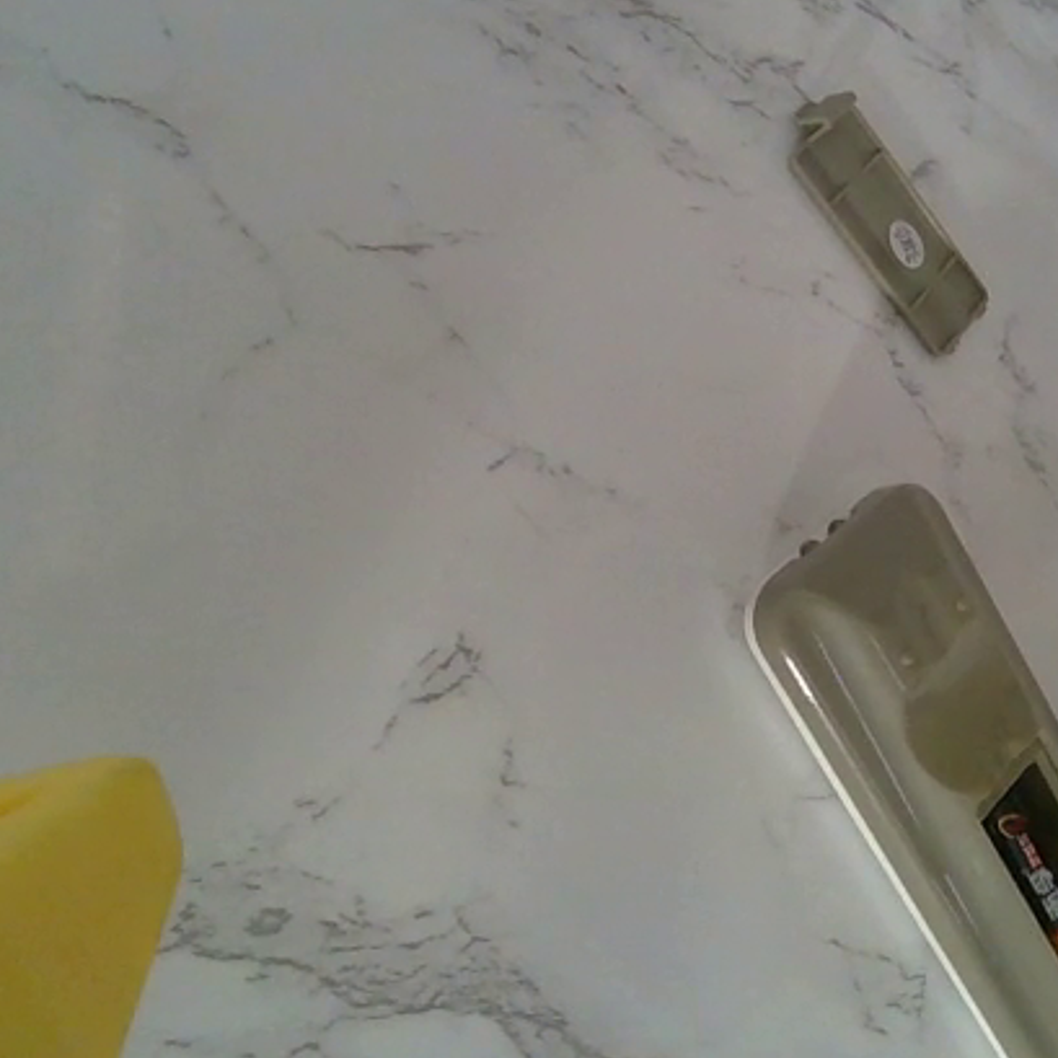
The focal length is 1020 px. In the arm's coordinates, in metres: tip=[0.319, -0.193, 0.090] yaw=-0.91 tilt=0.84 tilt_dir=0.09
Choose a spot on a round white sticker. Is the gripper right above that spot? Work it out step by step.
Round white sticker: pixel (904, 239)
Going straight down, the gripper lands at: (431, 755)
Gap right in the image ~ 0.099 m
Gap up in the image ~ 0.109 m
Image right, in the arm's axes = (cos(yaw), sin(yaw)) = (cos(-0.91), sin(-0.91)) = (0.614, -0.790)
Image up, in the arm's axes = (-sin(yaw), cos(yaw)) = (0.790, 0.614)
Move = gap right * image right + gap up * image up = 0.099 * (0.614, -0.790) + 0.109 * (0.790, 0.614) = (0.147, -0.011) m
Target = tip + move = (0.319, -0.193) + (0.147, -0.011) = (0.466, -0.204) m
Length of the move = sqrt(0.147**2 + (-0.011)**2) = 0.147 m
Lined up (within 0.02 m)? 0.147 >= 0.02, so no
